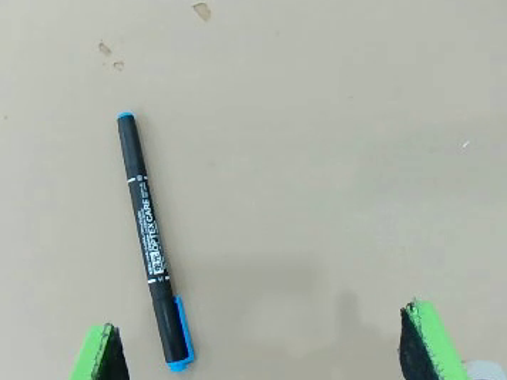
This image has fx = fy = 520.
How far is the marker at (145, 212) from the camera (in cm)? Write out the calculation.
Physical size ≈ 13.2 cm
Endpoints: (122, 112), (182, 369)
Size in pixels = √((182 - 122)² + (369 - 112)²) = 264 px
Depth = focal length · physical size / size in pixels = 520 · 13.2 / 264 = 26.0 cm
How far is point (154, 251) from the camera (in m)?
0.248
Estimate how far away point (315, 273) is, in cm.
24.3
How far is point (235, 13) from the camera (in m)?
0.263
